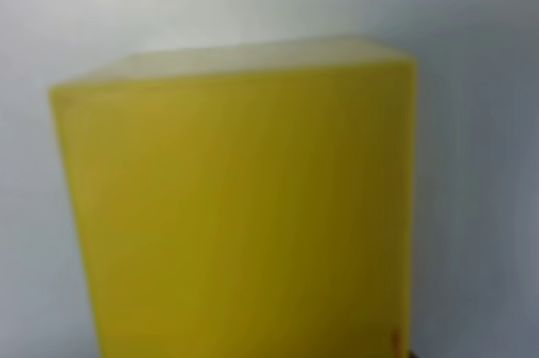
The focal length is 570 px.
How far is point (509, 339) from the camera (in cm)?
14.5
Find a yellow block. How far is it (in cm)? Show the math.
Position in the image: (240, 175)
Endpoints: (76, 221), (411, 204)
Size in pixels = sqrt((411 - 76)**2 + (221 - 204)**2) = 335 px
Real size ~ 4.9 cm
Distance = focal length * real size / size in pixels = 570 * 4.9 / 335 = 8.3 cm
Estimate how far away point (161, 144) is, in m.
0.079
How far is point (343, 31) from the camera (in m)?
0.123
